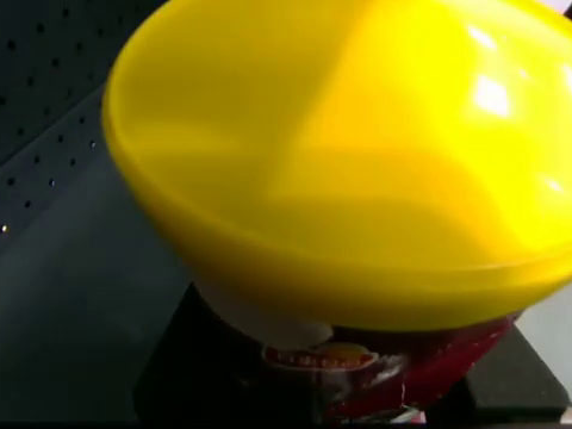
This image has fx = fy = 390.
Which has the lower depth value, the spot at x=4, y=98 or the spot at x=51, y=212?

spot at x=4, y=98

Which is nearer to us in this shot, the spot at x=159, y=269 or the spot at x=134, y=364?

spot at x=134, y=364

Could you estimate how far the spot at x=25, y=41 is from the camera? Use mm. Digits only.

264

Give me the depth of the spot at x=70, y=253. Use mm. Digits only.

287

